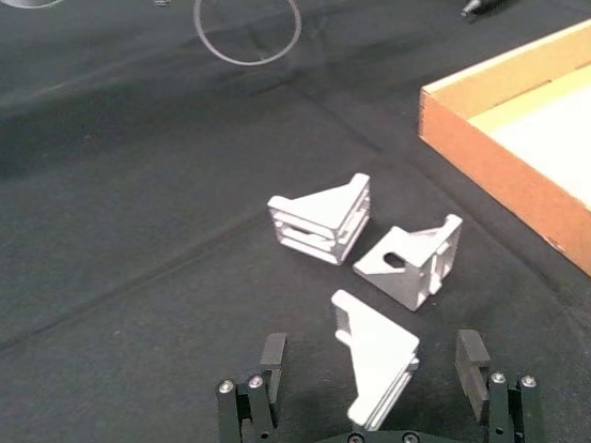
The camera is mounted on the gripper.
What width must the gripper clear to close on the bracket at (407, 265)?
Roughly 53 millimetres.

